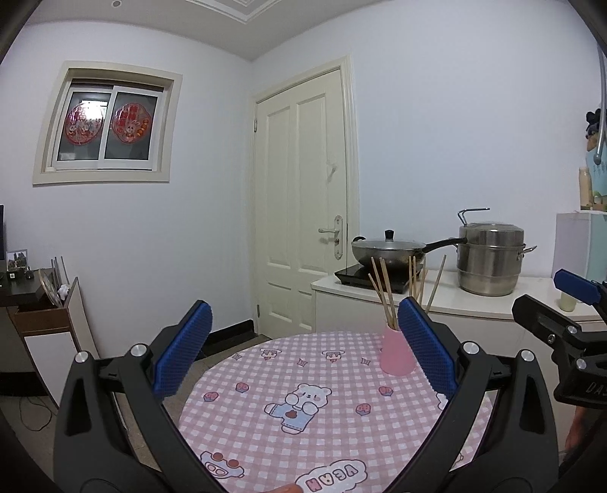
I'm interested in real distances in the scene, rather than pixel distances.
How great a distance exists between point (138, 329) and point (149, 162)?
1.16 meters

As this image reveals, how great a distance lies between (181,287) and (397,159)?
159.3 cm

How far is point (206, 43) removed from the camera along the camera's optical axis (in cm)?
138.6

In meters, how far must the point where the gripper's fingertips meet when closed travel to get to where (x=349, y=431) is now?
0.31

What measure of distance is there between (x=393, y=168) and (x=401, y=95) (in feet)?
1.39

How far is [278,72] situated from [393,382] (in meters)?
2.07

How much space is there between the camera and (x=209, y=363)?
4.559 ft

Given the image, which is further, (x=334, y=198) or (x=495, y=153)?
(x=334, y=198)

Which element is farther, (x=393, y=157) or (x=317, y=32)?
(x=317, y=32)

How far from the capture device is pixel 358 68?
3.813ft

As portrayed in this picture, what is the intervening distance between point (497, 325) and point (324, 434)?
552 millimetres

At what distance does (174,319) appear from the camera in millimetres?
1420

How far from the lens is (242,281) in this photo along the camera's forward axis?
1884mm

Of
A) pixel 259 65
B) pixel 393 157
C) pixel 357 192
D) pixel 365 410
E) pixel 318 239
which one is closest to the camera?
pixel 365 410

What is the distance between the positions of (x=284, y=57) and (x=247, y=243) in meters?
1.61

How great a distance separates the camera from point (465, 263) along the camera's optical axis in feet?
2.21

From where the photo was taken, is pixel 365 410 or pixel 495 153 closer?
pixel 365 410

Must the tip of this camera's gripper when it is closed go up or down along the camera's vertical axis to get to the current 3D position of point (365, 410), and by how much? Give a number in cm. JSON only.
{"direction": "down", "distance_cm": 26.5}

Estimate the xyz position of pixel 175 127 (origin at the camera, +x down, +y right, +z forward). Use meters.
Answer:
(-0.756, -0.921, 1.368)

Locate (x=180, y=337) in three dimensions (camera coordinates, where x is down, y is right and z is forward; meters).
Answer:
(0.042, -0.051, 0.080)

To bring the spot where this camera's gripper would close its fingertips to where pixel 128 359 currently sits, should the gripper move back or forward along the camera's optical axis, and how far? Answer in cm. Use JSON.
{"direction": "back", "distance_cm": 7.4}

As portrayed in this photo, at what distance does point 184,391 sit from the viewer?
1.05 m

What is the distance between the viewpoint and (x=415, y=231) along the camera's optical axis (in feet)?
3.50

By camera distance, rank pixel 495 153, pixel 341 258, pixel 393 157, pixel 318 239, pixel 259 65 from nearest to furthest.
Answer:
pixel 495 153 < pixel 393 157 < pixel 341 258 < pixel 318 239 < pixel 259 65

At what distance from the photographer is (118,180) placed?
1.11m

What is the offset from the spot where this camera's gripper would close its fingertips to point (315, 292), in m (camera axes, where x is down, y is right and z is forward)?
(0.185, 0.041, 0.731)

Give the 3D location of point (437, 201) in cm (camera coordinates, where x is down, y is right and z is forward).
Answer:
(-15.5, 63.2, 98.6)
